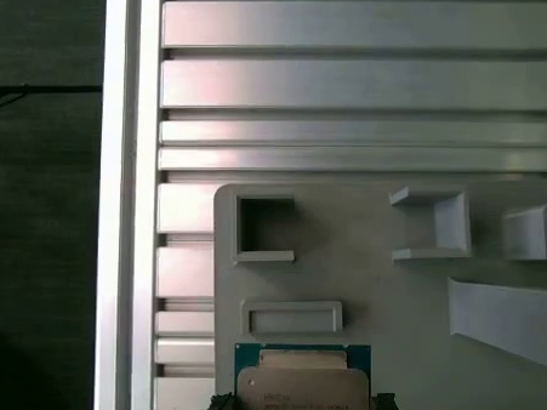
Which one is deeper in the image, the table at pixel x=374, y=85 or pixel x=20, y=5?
Pixel x=20, y=5
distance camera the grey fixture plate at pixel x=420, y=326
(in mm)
285 mm
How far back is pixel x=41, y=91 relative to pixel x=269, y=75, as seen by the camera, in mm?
790 mm
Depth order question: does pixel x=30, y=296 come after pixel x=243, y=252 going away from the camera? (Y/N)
Y
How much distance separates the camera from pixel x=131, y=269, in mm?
302 mm
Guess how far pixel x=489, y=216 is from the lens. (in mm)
293 mm
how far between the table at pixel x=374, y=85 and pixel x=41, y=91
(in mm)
1005 mm
